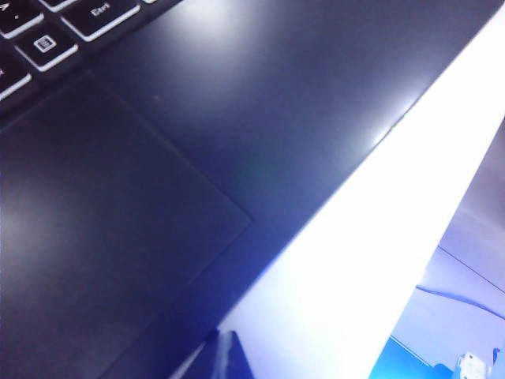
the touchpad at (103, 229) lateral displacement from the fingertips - 3.1 centimetres to the left
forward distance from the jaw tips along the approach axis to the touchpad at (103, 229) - 1.1 centimetres
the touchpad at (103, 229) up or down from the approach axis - up
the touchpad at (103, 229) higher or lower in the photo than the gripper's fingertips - higher
